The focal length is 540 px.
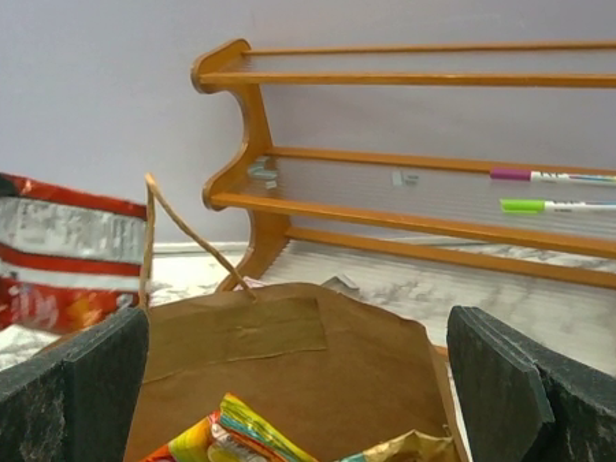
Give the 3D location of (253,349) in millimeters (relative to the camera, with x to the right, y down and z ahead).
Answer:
(-36, 79, 356)

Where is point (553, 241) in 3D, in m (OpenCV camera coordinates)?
(0.217, 0.009, 0.469)

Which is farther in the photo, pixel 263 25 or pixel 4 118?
pixel 4 118

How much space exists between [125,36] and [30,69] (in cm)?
16.2

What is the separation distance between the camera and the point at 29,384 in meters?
0.090

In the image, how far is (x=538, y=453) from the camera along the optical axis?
89 millimetres

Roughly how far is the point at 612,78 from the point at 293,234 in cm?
49.1

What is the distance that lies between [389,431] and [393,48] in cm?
39.5

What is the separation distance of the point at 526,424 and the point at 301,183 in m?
0.585

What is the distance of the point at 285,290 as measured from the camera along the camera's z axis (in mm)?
342

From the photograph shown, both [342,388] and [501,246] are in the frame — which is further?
[501,246]

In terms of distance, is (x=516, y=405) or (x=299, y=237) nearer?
(x=516, y=405)

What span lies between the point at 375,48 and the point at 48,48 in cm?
45.3

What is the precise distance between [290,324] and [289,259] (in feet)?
1.453

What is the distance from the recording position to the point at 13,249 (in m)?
0.513

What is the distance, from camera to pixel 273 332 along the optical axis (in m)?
0.351

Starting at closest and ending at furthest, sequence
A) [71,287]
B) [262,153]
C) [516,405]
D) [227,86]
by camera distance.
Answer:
[516,405]
[71,287]
[227,86]
[262,153]

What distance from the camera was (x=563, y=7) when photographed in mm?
592

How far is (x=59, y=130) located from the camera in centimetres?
81.2

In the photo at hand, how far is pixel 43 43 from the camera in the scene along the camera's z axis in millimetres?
735

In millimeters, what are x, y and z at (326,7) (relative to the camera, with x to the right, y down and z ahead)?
(22, -262, 639)

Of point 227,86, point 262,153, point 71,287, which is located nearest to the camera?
point 71,287

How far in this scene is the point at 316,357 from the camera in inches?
13.88
